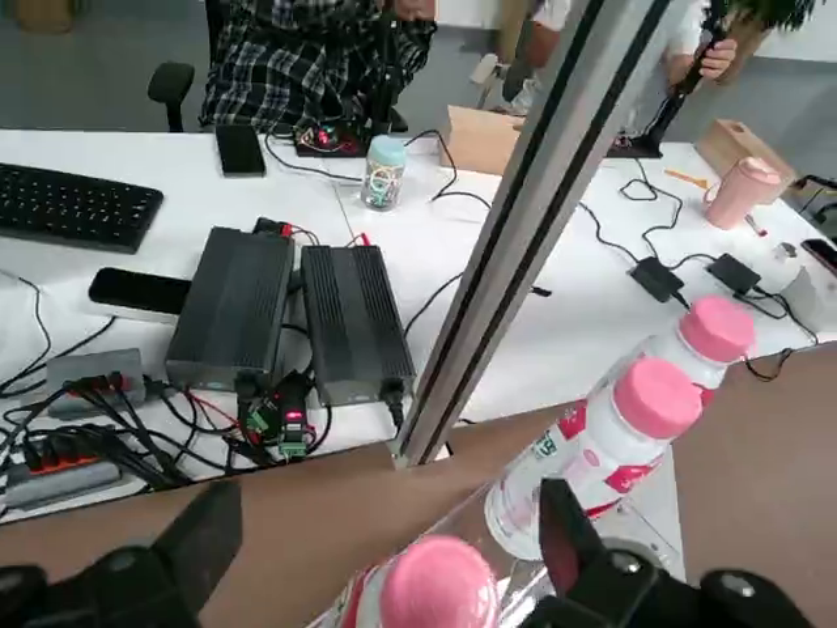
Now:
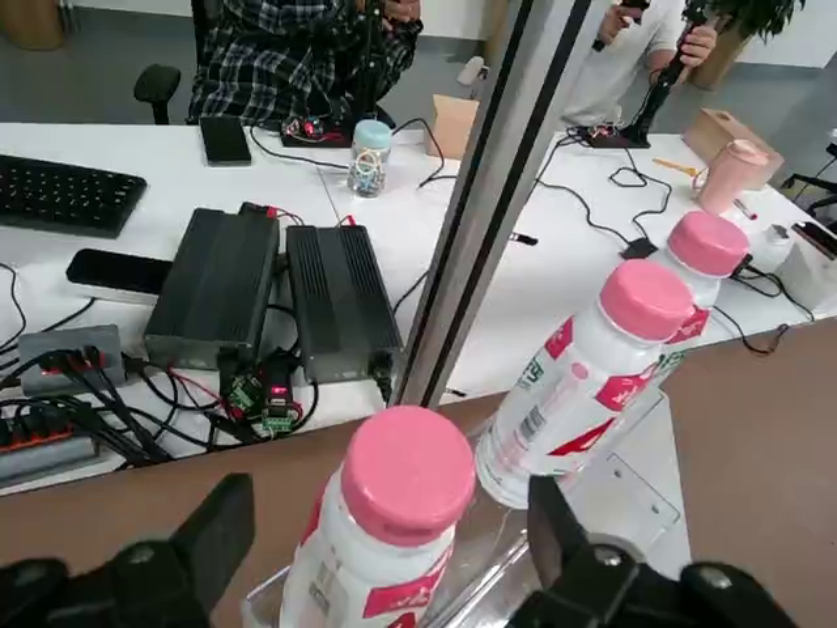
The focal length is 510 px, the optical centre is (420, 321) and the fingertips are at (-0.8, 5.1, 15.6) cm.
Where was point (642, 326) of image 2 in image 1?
[652, 426]
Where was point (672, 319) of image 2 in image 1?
[681, 423]
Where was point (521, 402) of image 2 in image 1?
[533, 470]
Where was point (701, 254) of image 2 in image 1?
[710, 344]
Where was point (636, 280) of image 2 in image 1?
[647, 382]
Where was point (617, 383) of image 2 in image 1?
[626, 471]
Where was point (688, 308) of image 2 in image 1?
[696, 409]
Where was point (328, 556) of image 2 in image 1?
out of view
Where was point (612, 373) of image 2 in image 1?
[622, 463]
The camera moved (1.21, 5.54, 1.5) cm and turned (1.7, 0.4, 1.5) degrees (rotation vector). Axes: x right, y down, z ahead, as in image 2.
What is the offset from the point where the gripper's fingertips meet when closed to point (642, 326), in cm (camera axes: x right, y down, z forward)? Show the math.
In image 1: (652, 426)
Lens distortion: small
Corrected for the turn = (652, 426) rotated by (-1.7, -0.4, -1.5) degrees = (652, 435)
Disparity in y = 435 - 326 = 109 px
Pixels from centre = 435 - 321 = 114 px
Depth = (focal length × move down - pixels from centre × move ahead) / disparity = (510 × 5.54 - 114 × 1.5) / 109 = (2825.4 - 171) / 109 = 2654.4 / 109 = 24.4 cm
Right of the camera = (x - centre x) × depth / focal length = (642 - 420) × 24.4 / 510 = 10.6 cm
Down from the camera = (y - centre y) × depth / focal length = (326 - 321) × 24.4 / 510 = 0.2 cm
From the fingertips = (right, down, depth) - fingertips = (10.6, 0.2, 24.4) - (-0.8, 5.1, 15.6) = (11.4, -4.9, 8.8) cm
Between the fingers? no
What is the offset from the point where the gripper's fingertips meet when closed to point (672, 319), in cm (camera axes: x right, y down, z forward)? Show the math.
In image 1: (681, 423)
Lens distortion: small
Corrected for the turn = (681, 423) rotated by (-1.7, -0.4, -1.5) degrees = (681, 432)
Disparity in y = 432 - 319 = 113 px
Pixels from centre = 432 - 321 = 111 px
Depth = (focal length × move down - pixels from centre × move ahead) / disparity = (510 × 5.54 - 111 × 1.5) / 113 = (2825.4 - 166.5) / 113 = 2658.9 / 113 = 23.5 cm
Right of the camera = (x - centre x) × depth / focal length = (672 - 420) × 23.5 / 510 = 11.6 cm
Down from the camera = (y - centre y) × depth / focal length = (319 - 321) × 23.5 / 510 = -0.1 cm
From the fingertips = (right, down, depth) - fingertips = (11.6, -0.1, 23.5) - (-0.8, 5.1, 15.6) = (12.4, -5.2, 7.9) cm
Between the fingers? no
